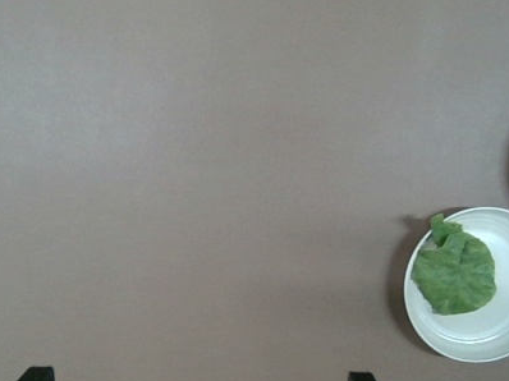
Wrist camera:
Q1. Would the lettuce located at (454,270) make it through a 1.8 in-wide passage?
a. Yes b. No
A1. b

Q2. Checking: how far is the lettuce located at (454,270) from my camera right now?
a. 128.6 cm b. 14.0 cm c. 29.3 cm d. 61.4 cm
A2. d

